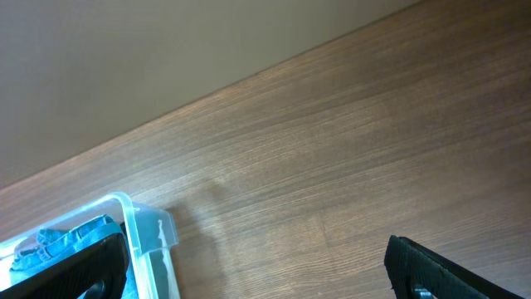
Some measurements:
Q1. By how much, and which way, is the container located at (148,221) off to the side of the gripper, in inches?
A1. left: 7.1

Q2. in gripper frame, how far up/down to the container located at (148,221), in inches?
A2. down: 8.0

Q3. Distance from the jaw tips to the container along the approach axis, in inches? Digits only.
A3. 10.1

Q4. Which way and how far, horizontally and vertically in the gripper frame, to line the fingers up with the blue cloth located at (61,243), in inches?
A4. left: 11.7 / down: 8.6

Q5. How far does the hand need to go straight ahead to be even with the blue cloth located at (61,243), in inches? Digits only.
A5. 8.8

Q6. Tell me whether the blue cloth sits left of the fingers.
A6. Yes

